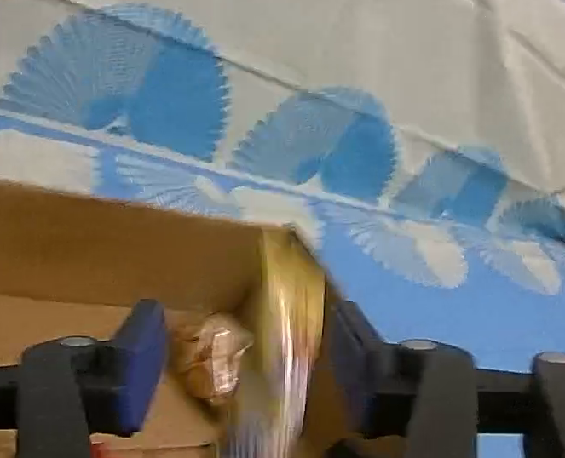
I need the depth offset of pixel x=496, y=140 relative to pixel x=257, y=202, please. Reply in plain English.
Relative to the camera, pixel x=496, y=140 is deeper than pixel x=257, y=202 by 24 cm.
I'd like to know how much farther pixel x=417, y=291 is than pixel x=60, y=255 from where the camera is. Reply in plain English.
The range offset of pixel x=417, y=291 beyond pixel x=60, y=255 is 39 cm.
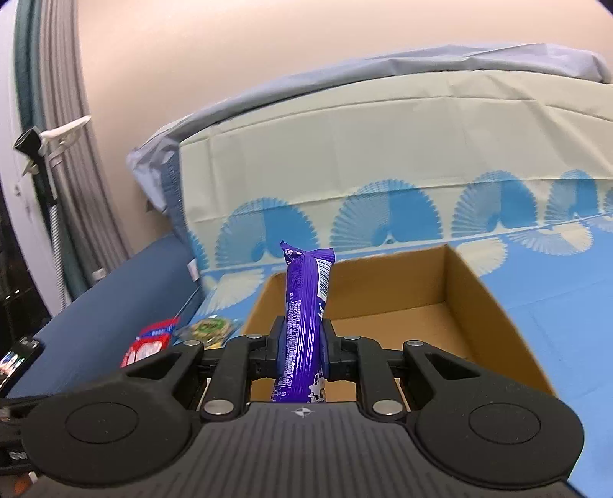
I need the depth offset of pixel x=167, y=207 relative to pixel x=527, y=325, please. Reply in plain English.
Relative to the camera, pixel x=167, y=207 is deeper than pixel x=527, y=325 by 39 cm.
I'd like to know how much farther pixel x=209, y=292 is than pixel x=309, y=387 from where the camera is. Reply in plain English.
The range offset of pixel x=209, y=292 beyond pixel x=309, y=387 is 62 cm.
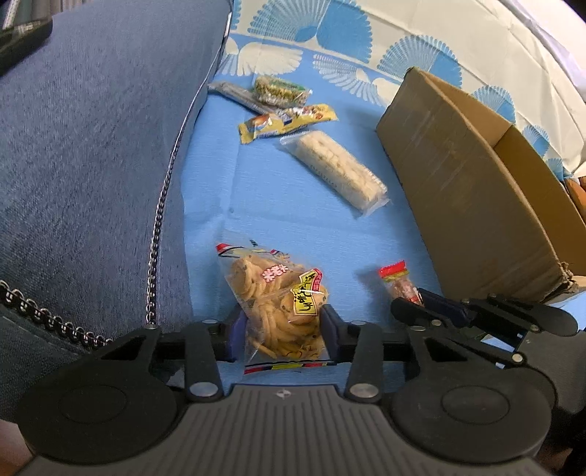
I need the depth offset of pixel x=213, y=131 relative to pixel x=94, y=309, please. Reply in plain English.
Relative to the camera, pixel x=213, y=131 is deeper than pixel x=94, y=309 by 22 cm.
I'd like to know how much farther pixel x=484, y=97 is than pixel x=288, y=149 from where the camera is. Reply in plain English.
The range offset of pixel x=484, y=97 beyond pixel x=288, y=149 is 26 cm.
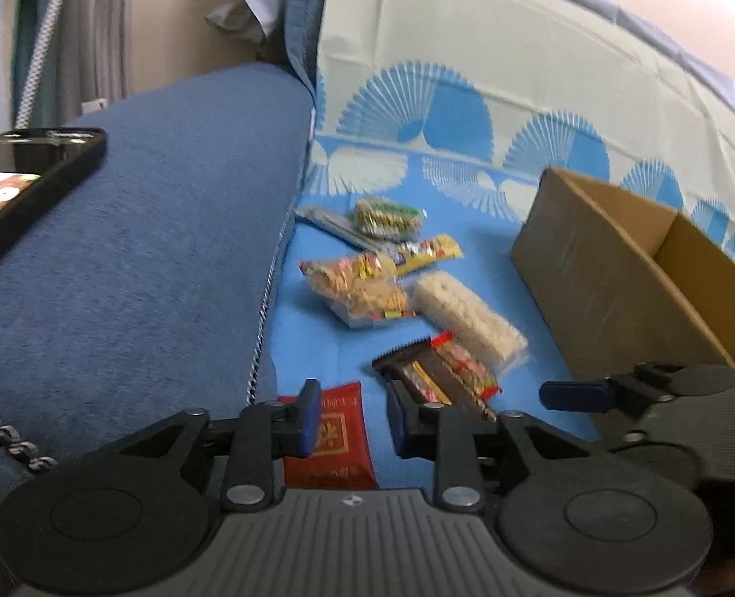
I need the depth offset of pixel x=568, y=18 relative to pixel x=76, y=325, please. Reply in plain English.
Relative to the camera, pixel x=568, y=18 is deeper than pixel x=76, y=325 by 40 cm.
